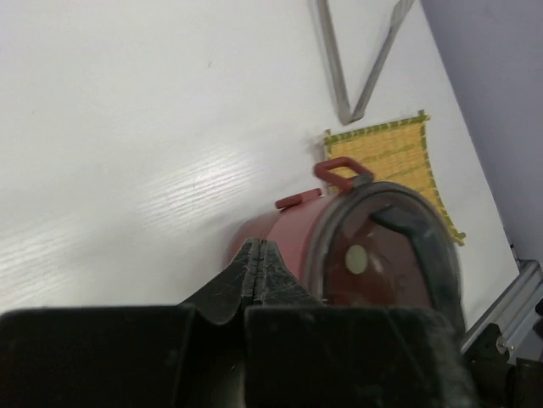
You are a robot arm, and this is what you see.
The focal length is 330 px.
Can you tell if point (224, 174) is closer to the camera than point (512, 43)? (yes/no)
Answer:
yes
Can you tell if point (267, 90) is closer to the camera than point (271, 297)? (yes/no)
Answer:
no
Can you tell if point (377, 19) is closer to the camera than point (157, 237)? (yes/no)
Answer:
no
What's the depth to point (435, 186)?
Answer:
533 mm
Taking depth into account, what's the distance between point (377, 19) and point (157, 237)?
Answer:
477 mm
